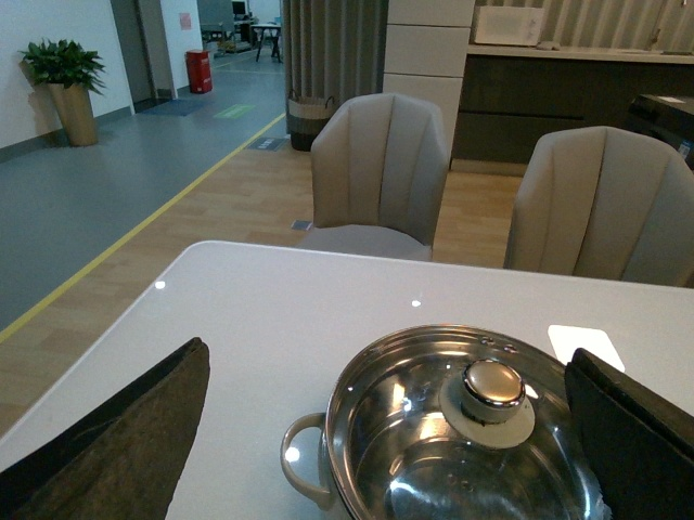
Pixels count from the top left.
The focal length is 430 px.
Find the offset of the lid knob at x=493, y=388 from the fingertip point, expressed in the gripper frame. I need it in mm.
The TCP reaches the lid knob at x=493, y=388 after a tool-frame translation of 95 mm to the right, 155 mm down and 140 mm forward.
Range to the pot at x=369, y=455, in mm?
From the lens, the pot at x=369, y=455 is about 378 mm away.
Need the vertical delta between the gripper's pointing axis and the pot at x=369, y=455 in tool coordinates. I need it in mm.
For the arm to point straight at the pot at x=369, y=455, its up/down shift in the gripper's own frame is 263 mm down.
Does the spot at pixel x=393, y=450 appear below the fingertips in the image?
Yes.
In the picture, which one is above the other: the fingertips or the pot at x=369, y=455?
The fingertips appear above the pot at x=369, y=455 in the picture.
